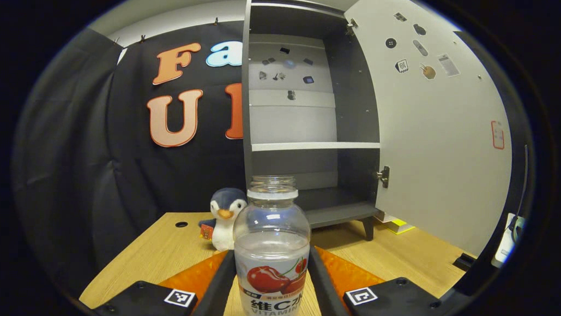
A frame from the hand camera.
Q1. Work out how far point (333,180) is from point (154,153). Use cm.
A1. Approximately 88.0 cm.

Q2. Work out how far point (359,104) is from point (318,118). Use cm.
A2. Approximately 19.6 cm.

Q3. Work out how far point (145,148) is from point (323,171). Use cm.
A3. Approximately 88.8 cm.

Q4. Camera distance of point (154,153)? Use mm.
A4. Approximately 743 mm.

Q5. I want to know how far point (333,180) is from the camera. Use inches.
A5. Approximately 27.3 in.

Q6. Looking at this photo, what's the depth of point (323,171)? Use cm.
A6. Approximately 68.2 cm.

